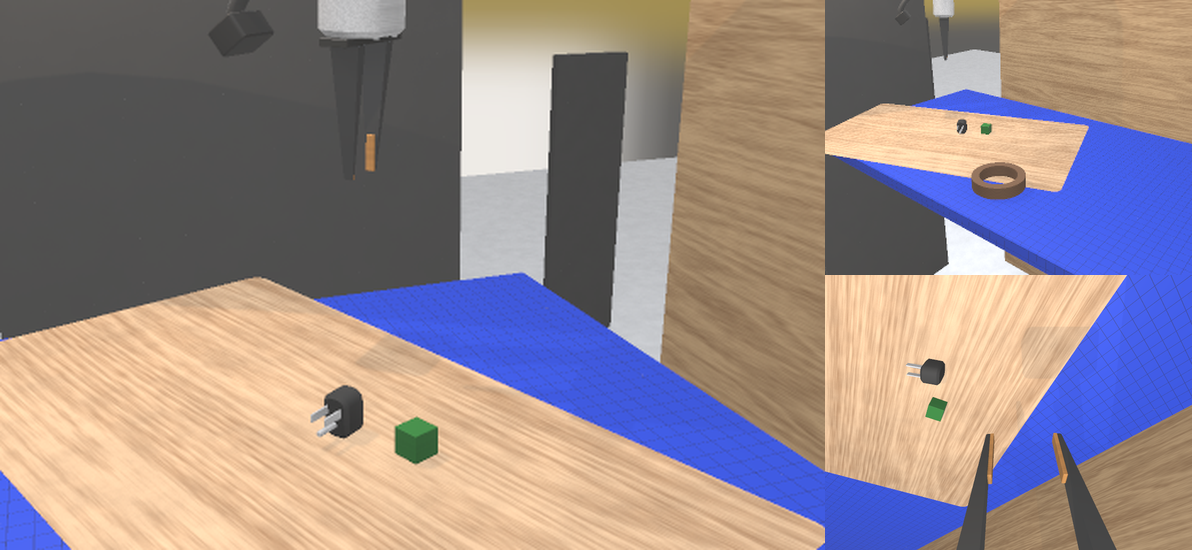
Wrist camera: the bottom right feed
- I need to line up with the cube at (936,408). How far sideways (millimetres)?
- 108 millimetres to the left.
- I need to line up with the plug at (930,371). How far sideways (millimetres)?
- 101 millimetres to the left.
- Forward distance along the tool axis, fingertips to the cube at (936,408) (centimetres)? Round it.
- Around 15 centimetres.
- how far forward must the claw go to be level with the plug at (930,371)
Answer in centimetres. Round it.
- Around 14 centimetres.
